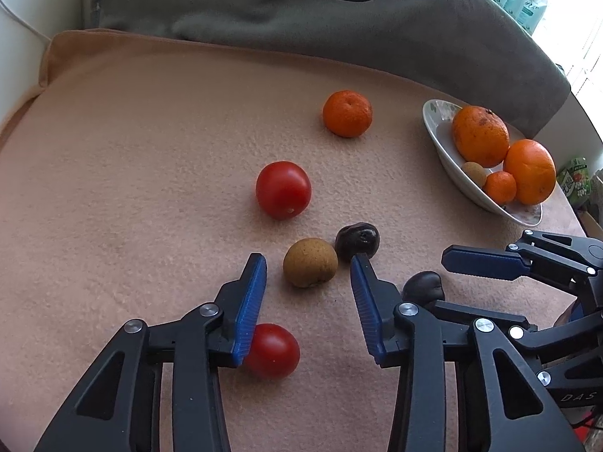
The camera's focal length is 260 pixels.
**Question:** Width across the red tomato at <283, 189>, please. Measure in centimeters. Number only.
**Answer:** 3.1

**Question:** Give your best guess for how wide the mandarin at <347, 113> is. Measure in centimeters. Number only.
**Answer:** 4.0

**Question:** How do the smaller tomato at <271, 350> and the small brown fruit at <310, 262> compare, which is closer to the camera?
**Answer:** smaller tomato

**Question:** How far would I have to move to get from the small brown fruit at <310, 262> to the red tomato at <283, 189> in a straight line in centimeters? Number only.
**Answer:** 4.1

